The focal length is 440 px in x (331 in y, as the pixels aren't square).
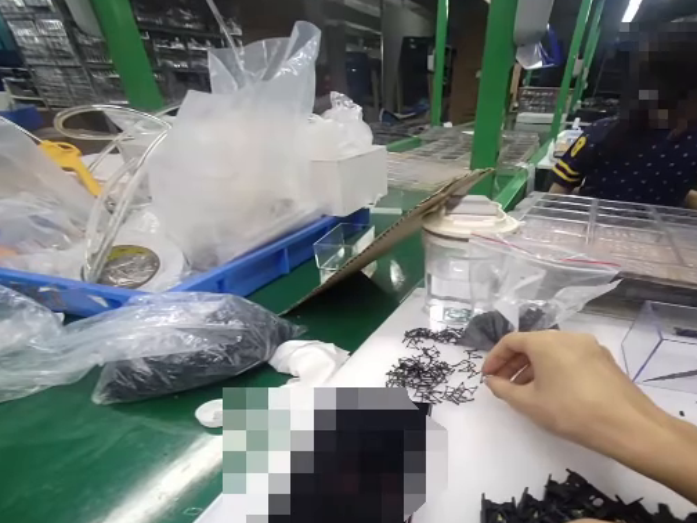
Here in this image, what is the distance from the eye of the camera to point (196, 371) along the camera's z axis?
37.1 cm

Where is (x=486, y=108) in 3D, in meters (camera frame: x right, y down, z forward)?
(0.207, -0.290, 0.707)

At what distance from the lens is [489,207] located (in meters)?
0.430

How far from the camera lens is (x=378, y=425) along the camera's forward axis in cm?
25.3

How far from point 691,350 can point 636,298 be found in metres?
0.115

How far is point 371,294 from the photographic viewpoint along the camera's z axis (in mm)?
667

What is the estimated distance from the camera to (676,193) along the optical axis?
107.8 cm

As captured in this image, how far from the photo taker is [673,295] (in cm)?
43.5

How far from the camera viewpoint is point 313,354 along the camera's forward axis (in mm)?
402

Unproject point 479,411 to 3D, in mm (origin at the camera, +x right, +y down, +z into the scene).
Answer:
(93, 143, 292)

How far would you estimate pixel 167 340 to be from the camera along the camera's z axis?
374 mm

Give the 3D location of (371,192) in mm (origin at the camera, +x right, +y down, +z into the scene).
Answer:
(43, -147, 798)

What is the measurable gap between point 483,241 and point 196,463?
0.299 m

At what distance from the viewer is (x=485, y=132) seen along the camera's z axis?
715 mm

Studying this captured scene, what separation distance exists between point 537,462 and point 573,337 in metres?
0.107
